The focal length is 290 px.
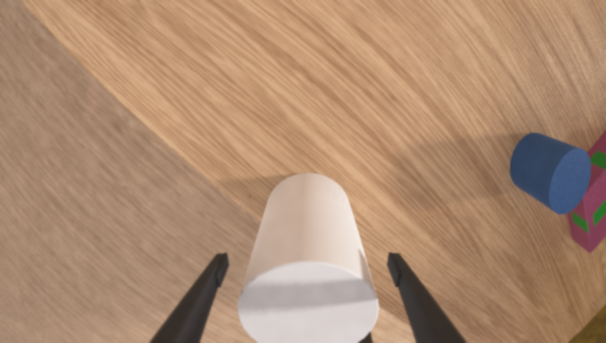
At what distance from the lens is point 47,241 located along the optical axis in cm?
98.4

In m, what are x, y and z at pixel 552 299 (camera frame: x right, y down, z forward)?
(0.267, 0.137, 0.213)

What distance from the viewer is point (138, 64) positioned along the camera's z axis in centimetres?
15.2

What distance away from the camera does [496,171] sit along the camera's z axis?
170 millimetres

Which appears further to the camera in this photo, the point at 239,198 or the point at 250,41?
the point at 239,198

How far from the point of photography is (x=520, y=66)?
0.482ft

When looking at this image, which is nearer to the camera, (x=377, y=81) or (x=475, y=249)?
(x=377, y=81)

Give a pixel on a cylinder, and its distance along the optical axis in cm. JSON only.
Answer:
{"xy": [308, 269], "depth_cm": 9.0}

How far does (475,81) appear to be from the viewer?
0.15 meters

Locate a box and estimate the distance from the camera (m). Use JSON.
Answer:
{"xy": [592, 203], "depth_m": 0.146}

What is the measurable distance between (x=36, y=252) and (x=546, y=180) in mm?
1770

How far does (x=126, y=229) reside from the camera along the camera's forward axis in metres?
0.94

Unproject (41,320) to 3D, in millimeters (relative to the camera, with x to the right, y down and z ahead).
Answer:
(-1721, 979, 1211)

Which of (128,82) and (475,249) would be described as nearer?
(128,82)

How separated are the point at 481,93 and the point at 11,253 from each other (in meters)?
2.04

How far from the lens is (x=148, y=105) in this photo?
160 mm

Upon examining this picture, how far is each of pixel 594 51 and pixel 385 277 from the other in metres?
0.25

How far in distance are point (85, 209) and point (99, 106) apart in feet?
1.37

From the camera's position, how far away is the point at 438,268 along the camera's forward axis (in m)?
0.19
